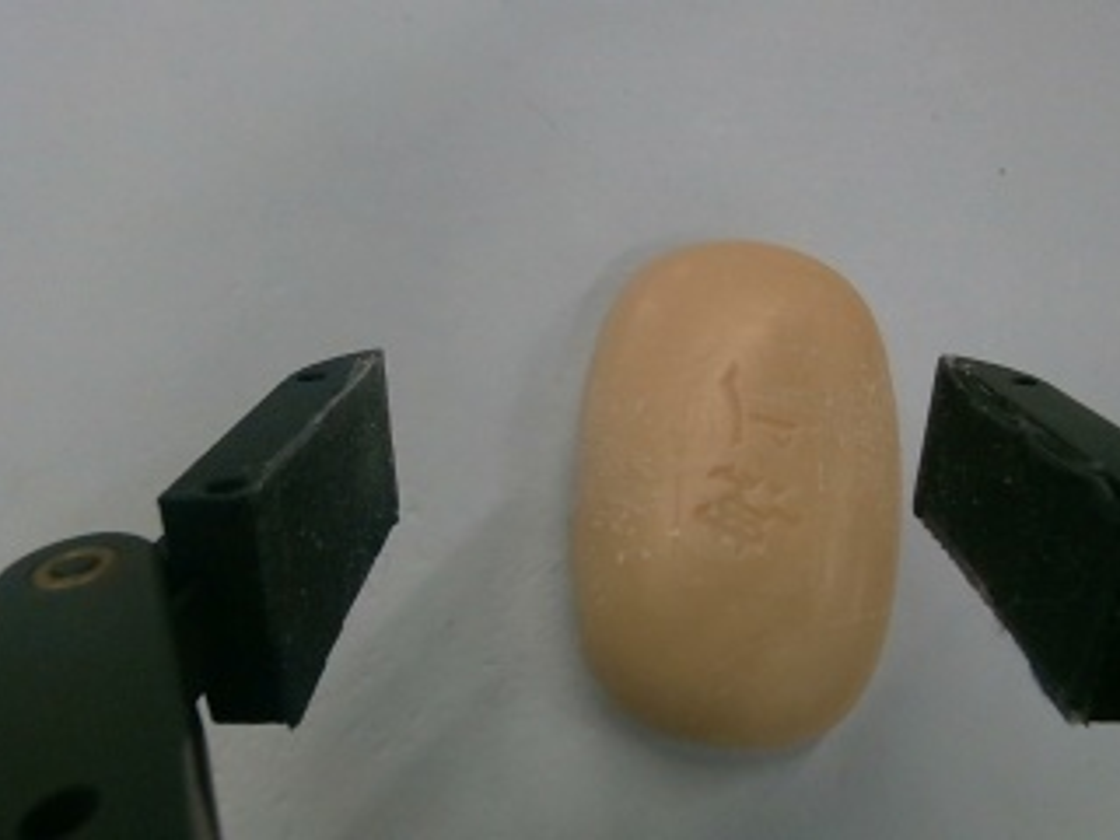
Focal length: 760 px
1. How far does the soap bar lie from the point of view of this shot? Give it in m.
0.126
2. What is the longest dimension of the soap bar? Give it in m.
0.090
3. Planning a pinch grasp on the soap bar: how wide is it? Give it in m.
0.056
